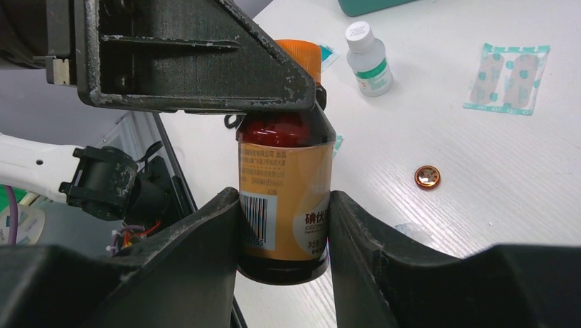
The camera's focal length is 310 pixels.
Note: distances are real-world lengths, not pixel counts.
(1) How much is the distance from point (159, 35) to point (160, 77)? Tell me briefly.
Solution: Roughly 16 millimeters.
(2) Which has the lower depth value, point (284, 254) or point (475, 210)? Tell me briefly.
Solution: The nearer one is point (284, 254).
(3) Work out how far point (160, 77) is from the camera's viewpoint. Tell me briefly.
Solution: 115 millimeters.
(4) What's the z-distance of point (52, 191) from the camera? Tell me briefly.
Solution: 353 millimeters.
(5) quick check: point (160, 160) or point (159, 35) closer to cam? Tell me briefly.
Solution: Point (159, 35) is in front.
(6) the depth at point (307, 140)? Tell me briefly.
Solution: Somewhere near 117 millimeters.
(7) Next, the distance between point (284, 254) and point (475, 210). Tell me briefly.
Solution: Approximately 258 millimeters.
